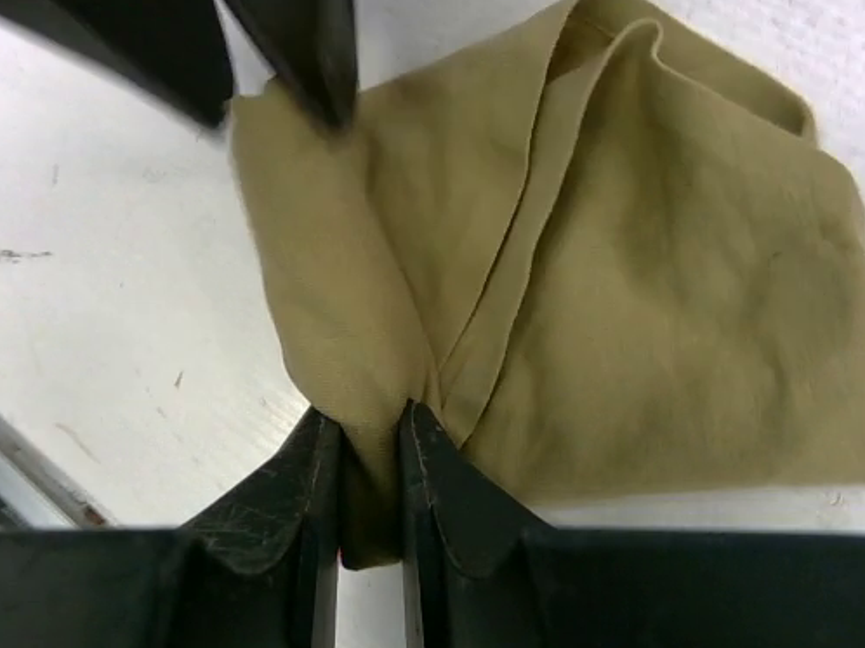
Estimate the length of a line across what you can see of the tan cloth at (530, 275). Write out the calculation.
True span ~ 11.7 cm
Edges: (276, 325), (863, 212)
Span in the image = sqrt((863 - 276)**2 + (325 - 212)**2) = 598 px
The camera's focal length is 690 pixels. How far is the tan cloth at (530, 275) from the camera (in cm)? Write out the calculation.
Distance = focal length * true span / span in the image = 690 * 11.7 / 598 = 13.5 cm
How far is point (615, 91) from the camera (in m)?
0.146
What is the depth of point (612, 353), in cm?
14.2
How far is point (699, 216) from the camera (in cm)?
13.9
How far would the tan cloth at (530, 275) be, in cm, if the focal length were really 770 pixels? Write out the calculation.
Distance = focal length * true span / span in the image = 770 * 11.7 / 598 = 15.1 cm
